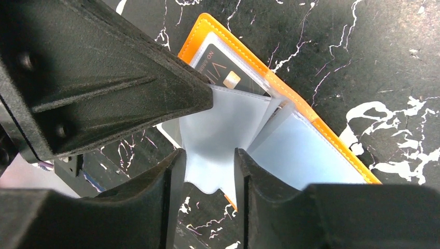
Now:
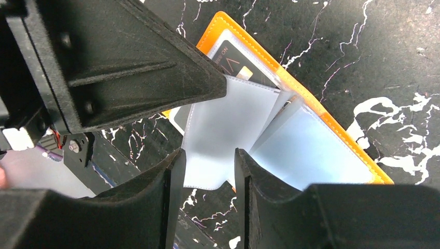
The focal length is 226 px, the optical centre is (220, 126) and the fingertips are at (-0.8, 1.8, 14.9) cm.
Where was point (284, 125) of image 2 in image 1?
[276, 131]
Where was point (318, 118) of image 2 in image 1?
[310, 124]
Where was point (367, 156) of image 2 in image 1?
[360, 163]
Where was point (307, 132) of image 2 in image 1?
[300, 138]
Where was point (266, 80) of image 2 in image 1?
[255, 85]
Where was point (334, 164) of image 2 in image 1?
[327, 171]
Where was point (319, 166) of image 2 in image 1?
[312, 173]
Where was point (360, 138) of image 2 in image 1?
[354, 144]
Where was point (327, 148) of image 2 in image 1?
[319, 154]
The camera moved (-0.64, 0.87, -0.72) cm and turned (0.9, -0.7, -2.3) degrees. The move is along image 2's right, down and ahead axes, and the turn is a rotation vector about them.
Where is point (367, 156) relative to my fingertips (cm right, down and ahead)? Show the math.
Same point in image 1: (360, 163)
Lens distortion: small
With the camera's turn undone = (360, 163) rotated by (-0.9, 0.7, 2.3) degrees = (363, 173)
Parallax in y = 173 - 156 = 17 px
Pixels from centre = 173 - 126 = 47 px
Depth = (focal length * move down - pixels from centre * move ahead) / parallax = (226 * 0.87 - 47 * (-0.72)) / 17 = (196.62 - (-33.84)) / 17 = 230.46 / 17 = 13.6 cm
Right of the camera ≈ 9.0 cm
Down from the camera ≈ 1.8 cm
From the fingertips = (right, down, depth) - fingertips = (9.0, 1.8, 13.6) - (-0.8, 1.8, 14.9) = (9.8, 0.0, -1.3) cm
If I closed now, would that point be between the fingertips? no
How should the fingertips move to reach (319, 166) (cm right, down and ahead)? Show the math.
Same point in image 1: (312, 173)
Lens distortion: small
With the camera's turn undone = (312, 173) rotated by (-0.9, 0.7, 2.3) degrees = (314, 181)
Parallax in y = 181 - 166 = 15 px
Pixels from centre = 181 - 126 = 55 px
Depth = (focal length * move down - pixels from centre * move ahead) / parallax = (226 * 0.87 - 55 * (-0.72)) / 15 = (196.62 - (-39.6)) / 15 = 236.22 / 15 = 15.7 cm
Right of the camera = (x - centre x) * depth / focal length = (319 - 220) * 15.7 / 226 = 6.9 cm
Down from the camera = (y - centre y) * depth / focal length = (166 - 126) * 15.7 / 226 = 2.8 cm
From the fingertips = (right, down, depth) - fingertips = (6.9, 2.8, 15.7) - (-0.8, 1.8, 14.9) = (7.7, 1.0, 0.8) cm
If I closed now, would that point be between the fingertips? no
